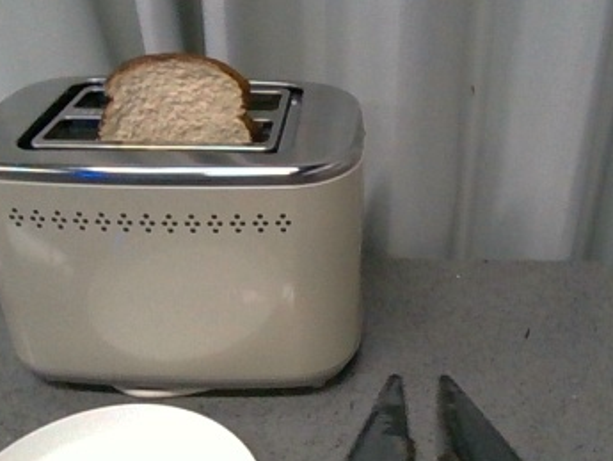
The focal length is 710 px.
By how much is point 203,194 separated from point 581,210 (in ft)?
1.28

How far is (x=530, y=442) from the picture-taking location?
0.46m

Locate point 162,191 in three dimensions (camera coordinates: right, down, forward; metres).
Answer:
(-0.083, -0.023, 0.415)

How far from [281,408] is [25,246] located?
0.20m

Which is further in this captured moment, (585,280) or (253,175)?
(585,280)

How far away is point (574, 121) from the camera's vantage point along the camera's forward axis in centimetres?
58.4

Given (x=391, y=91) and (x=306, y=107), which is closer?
(x=306, y=107)

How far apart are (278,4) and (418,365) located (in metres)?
0.32

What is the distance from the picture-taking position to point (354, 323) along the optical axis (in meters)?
0.50

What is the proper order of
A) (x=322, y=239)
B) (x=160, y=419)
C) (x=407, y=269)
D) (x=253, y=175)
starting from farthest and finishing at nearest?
(x=407, y=269) → (x=160, y=419) → (x=322, y=239) → (x=253, y=175)

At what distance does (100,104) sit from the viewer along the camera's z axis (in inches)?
20.44

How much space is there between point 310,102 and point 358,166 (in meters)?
0.08

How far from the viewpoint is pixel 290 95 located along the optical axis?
51.5 cm

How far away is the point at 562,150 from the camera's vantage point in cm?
60.2

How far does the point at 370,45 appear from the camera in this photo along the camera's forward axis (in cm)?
59.7

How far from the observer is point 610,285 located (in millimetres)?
620

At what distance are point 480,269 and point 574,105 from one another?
167 millimetres

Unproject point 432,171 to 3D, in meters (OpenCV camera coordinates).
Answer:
(0.118, -0.055, 0.655)

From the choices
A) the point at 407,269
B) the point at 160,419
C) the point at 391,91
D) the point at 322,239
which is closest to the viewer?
the point at 322,239

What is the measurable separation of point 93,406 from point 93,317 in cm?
7.5

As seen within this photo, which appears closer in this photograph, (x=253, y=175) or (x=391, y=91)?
(x=253, y=175)

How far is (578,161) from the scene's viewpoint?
0.60m

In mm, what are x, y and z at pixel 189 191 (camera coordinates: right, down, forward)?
(-67, -23, 414)
